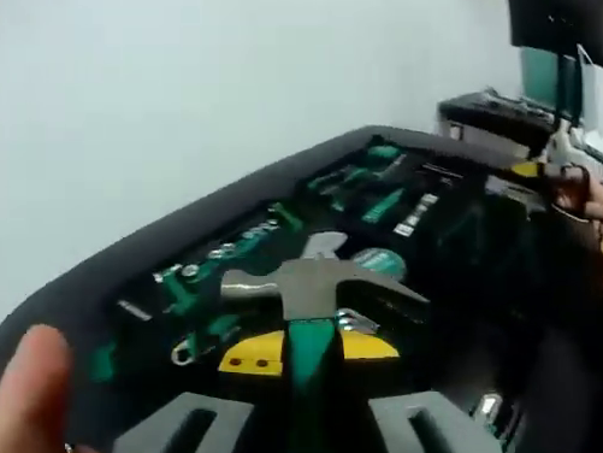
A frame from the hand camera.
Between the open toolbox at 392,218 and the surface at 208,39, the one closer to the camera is the open toolbox at 392,218.
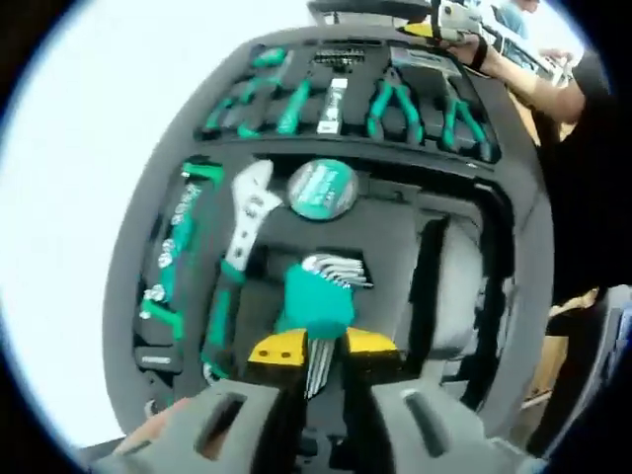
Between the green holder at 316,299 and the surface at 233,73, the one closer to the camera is the green holder at 316,299.
